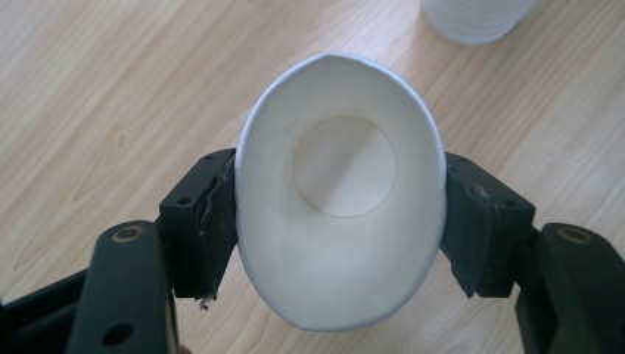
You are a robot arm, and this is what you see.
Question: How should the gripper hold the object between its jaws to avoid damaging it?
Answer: Gently, without squeezing hard

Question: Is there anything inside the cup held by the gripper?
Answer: No, the cup is empty.

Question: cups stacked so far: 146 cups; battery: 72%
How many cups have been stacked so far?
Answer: 146 cups

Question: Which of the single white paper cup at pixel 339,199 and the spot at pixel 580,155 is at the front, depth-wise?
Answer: That would be the single white paper cup at pixel 339,199.

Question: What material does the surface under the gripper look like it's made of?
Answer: Wood

